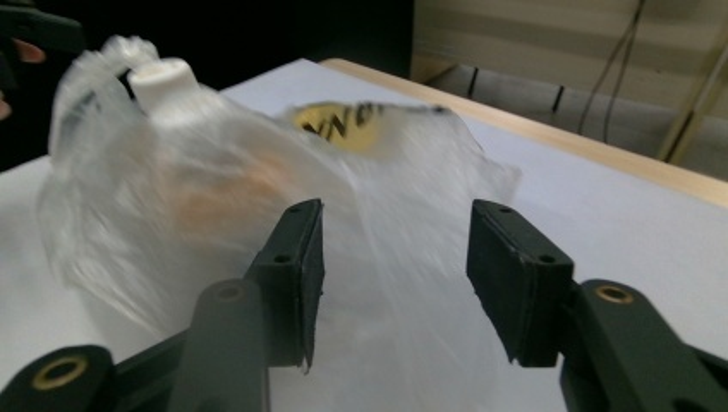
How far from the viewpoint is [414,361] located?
23.5cm

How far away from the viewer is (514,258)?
0.074 metres

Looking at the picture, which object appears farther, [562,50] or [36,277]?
[562,50]

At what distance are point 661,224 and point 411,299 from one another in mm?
210

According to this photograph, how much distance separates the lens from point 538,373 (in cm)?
22.2

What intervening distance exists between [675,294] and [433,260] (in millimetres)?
161

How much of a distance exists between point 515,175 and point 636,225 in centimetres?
10.4

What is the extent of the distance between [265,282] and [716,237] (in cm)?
34.9

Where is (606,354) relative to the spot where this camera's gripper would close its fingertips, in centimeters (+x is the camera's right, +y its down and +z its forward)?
(2.7, 1.3, -5.9)

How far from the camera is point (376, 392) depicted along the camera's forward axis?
0.222m

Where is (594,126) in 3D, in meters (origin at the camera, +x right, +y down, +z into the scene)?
(0.978, -0.340, 1.556)

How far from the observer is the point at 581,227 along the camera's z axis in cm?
30.0

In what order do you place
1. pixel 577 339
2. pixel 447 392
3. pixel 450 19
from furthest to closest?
pixel 450 19, pixel 447 392, pixel 577 339

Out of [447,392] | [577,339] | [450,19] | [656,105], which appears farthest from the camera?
[450,19]

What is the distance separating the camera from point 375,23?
1.469 m

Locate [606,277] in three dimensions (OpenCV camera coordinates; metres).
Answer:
(0.174, 0.050, 0.263)

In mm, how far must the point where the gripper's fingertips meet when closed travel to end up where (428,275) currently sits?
176

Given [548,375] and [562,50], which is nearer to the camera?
[548,375]

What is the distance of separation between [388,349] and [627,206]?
23.5 centimetres

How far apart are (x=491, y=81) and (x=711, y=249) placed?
6.626 feet

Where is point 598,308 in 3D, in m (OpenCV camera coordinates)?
(0.039, 0.017, 0.061)

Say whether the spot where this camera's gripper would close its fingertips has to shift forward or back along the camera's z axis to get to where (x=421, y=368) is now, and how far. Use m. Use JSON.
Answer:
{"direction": "forward", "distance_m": 0.119}

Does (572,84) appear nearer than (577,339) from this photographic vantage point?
No

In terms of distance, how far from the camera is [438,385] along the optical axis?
0.224m

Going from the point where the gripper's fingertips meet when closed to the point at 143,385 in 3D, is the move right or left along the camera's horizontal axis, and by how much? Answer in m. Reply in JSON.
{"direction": "left", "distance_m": 0.046}

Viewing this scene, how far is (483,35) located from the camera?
1.515 meters

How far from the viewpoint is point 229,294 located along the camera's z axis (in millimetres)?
72
